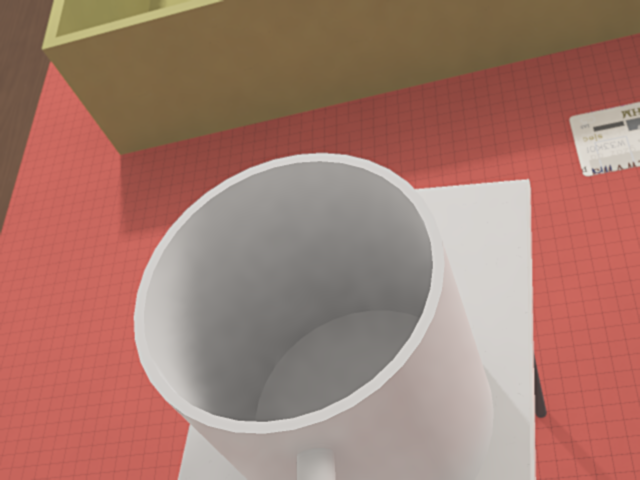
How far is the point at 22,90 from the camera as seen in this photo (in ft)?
6.921

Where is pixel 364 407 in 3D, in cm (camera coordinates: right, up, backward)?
(1.1, -4.1, -21.2)

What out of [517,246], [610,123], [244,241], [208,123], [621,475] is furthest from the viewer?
[208,123]

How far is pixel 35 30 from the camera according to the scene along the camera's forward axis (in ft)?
7.363

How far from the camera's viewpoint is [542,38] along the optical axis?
0.630 meters

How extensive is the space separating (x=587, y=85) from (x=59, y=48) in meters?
0.380

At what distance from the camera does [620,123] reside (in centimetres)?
58.6

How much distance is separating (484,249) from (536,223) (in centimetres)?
23.8

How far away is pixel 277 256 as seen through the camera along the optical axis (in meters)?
0.295

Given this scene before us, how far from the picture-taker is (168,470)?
53.7 centimetres

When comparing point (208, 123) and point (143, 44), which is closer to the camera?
point (143, 44)

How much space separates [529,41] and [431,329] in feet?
1.521

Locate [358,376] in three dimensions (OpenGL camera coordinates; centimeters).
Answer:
(1.4, -5.0, -31.6)

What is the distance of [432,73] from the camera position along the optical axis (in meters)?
0.655

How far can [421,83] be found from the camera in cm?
66.3

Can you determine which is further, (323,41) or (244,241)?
(323,41)

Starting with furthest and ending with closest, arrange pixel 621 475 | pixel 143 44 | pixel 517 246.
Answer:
pixel 143 44 > pixel 621 475 > pixel 517 246

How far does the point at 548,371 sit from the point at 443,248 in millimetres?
299

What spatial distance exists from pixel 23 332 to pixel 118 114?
0.183 meters

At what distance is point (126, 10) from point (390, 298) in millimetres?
541

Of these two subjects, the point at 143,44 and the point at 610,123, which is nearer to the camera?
the point at 610,123

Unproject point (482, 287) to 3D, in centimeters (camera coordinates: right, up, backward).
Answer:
(6.1, -1.8, -32.6)

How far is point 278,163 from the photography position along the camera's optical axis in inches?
10.36
